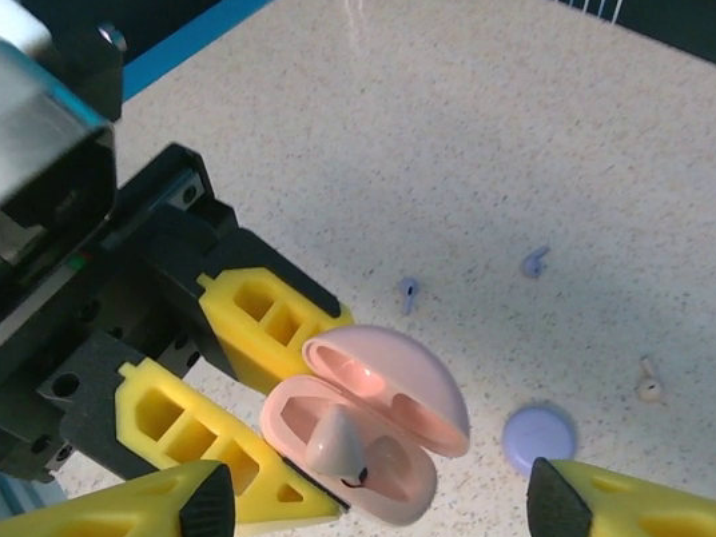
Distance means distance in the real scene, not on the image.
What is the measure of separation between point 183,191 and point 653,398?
35.2cm

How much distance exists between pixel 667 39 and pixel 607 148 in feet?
0.56

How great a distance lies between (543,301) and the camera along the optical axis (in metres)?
0.42

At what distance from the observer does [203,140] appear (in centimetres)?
58.3

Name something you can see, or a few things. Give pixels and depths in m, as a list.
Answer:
- bench [612, 126]: 0.507 m
- closed lilac case [539, 436]: 0.350 m

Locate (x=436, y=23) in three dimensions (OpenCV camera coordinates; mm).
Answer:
(93, -291, 629)

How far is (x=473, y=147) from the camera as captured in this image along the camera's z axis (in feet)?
1.70

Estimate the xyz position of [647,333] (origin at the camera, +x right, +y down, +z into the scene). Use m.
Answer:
(0.224, 0.050, 0.394)

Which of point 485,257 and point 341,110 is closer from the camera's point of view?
point 485,257

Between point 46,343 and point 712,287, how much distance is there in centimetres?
45.2

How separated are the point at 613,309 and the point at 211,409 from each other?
368 mm

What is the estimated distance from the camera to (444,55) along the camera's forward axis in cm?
59.6

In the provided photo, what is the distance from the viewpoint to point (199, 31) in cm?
70.1

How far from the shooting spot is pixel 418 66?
1.944 ft

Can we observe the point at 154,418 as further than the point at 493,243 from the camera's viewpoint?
No

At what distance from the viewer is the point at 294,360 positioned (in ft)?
0.47

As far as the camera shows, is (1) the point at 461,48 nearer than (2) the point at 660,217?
No

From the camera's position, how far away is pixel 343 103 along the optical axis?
0.58 meters
